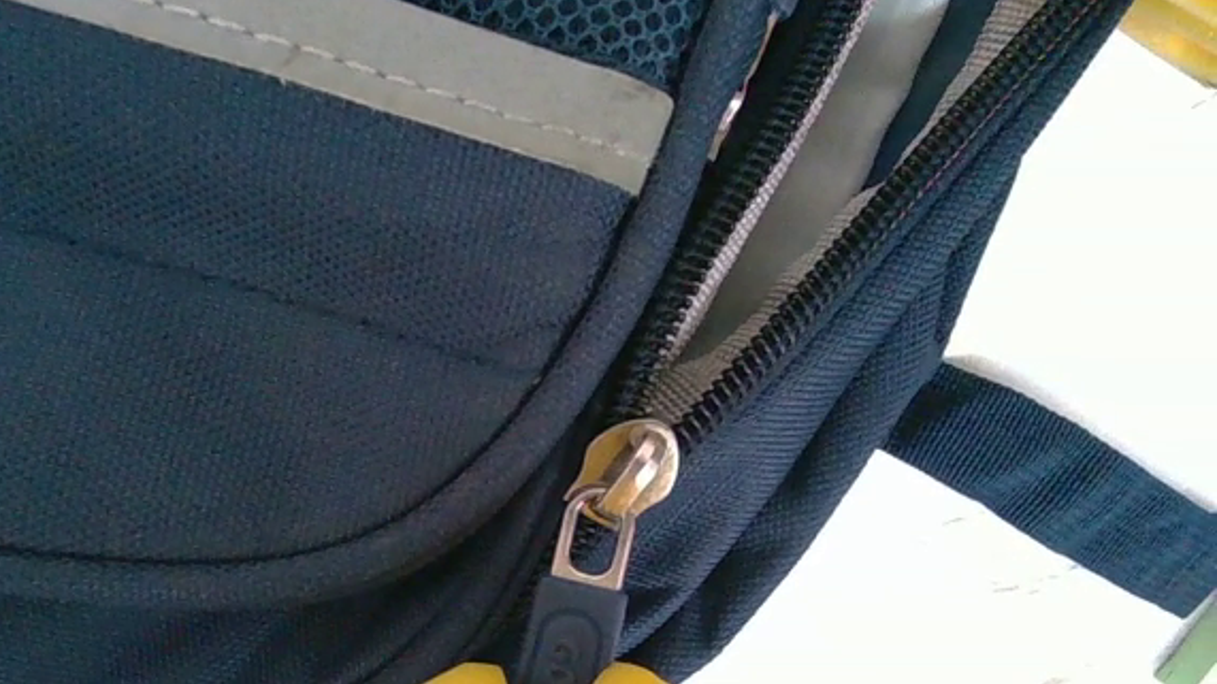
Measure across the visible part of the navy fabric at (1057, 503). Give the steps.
Actual size ≈ 2.6 cm
Edge pixels: (1036, 540), (1097, 439)
Size in pixels = √((1097 − 1036)² + (540 − 439)²) = 118 px
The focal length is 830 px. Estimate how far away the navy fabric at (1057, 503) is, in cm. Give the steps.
Distance from the camera = focal length × actual size ÷ size in pixels = 830 × 2.6 ÷ 118 = 18.3 cm
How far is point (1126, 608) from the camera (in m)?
0.20
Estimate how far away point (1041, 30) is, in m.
0.11
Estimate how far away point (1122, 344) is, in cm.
17.7
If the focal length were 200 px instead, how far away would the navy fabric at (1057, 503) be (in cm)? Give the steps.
Distance from the camera = focal length × actual size ÷ size in pixels = 200 × 2.6 ÷ 118 = 4.4 cm
